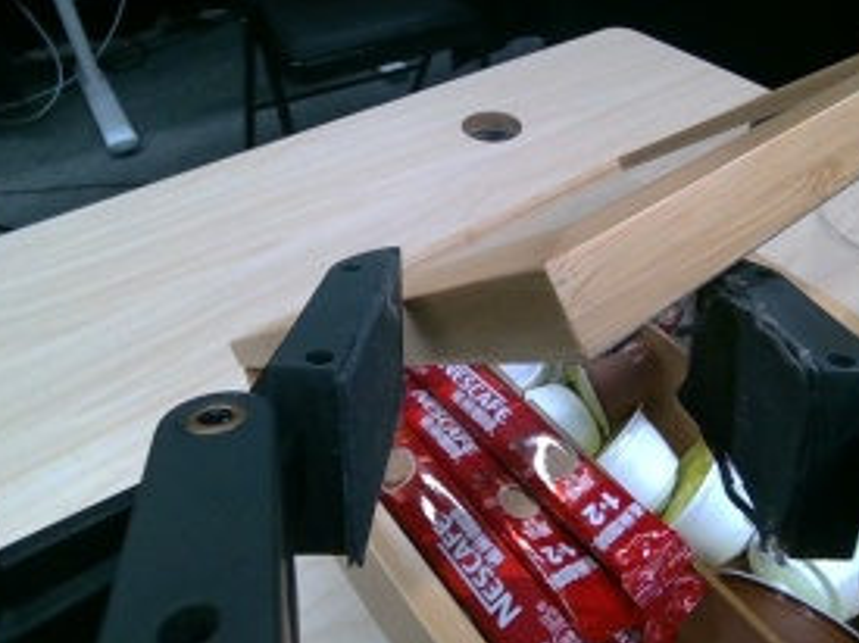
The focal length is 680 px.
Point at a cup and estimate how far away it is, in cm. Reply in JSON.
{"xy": [638, 457], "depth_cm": 27.0}
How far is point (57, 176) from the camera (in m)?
1.580
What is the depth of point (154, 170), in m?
1.607
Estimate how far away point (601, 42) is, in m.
0.691
